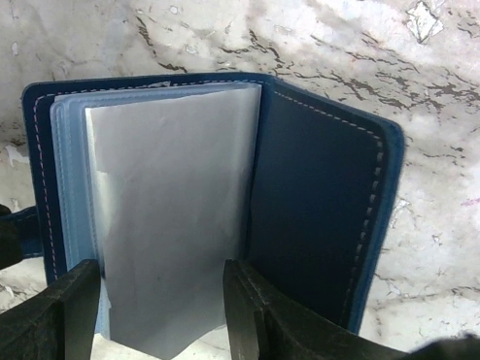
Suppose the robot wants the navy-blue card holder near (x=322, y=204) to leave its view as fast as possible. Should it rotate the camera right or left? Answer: Left
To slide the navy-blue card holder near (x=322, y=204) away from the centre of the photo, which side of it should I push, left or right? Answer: Left
